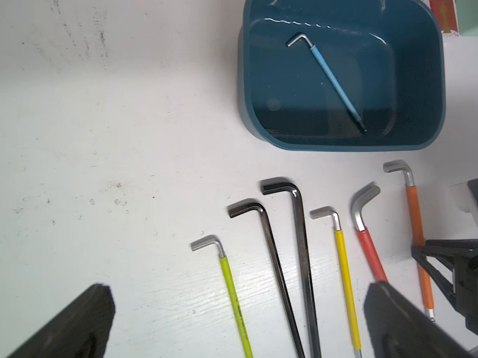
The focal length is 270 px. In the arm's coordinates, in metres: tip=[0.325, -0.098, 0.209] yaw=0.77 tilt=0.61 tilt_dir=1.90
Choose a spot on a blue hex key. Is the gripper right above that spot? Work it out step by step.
Blue hex key: at (333, 81)
Going straight down, the gripper lands at: (187, 208)
Gap right in the picture ≈ 0.176 m
Gap up in the picture ≈ 0.141 m
Picture right, in the arm's axes = (cos(yaw), sin(yaw)) = (cos(0.77), sin(0.77)) = (0.718, 0.696)
Picture up, in the arm's axes = (-sin(yaw), cos(yaw)) = (-0.696, 0.718)
Move = gap right · picture right + gap up · picture up = 0.176 · (0.718, 0.696) + 0.141 · (-0.696, 0.718) = (0.028, 0.224) m
New position = tip + move = (0.325, -0.098) + (0.028, 0.224) = (0.353, 0.126) m
Distance to move = √(0.028² + 0.224²) = 0.226 m
Lined up (within 0.02 m)? 0.226 ≥ 0.02, so no
